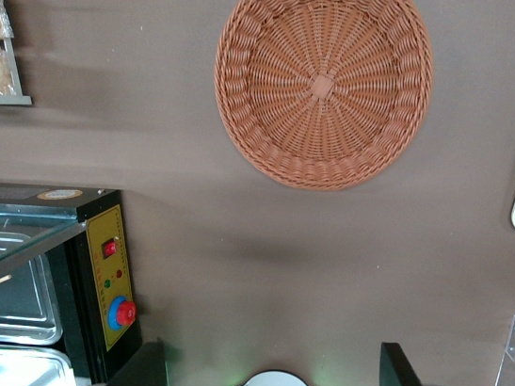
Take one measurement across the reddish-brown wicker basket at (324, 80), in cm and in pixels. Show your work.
Actual size ≈ 29.1 cm
Edge pixels: (217, 95), (428, 95)
Size in pixels = 428 − 217 = 211 px
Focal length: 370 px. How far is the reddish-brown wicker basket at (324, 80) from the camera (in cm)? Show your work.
Distance = focal length × actual size ÷ size in pixels = 370 × 29.1 ÷ 211 = 51.0 cm
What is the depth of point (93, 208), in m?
0.546
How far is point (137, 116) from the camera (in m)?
0.579
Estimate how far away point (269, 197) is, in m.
0.608
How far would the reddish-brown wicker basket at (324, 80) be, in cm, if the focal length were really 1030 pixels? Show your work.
Distance = focal length × actual size ÷ size in pixels = 1030 × 29.1 ÷ 211 = 142.1 cm
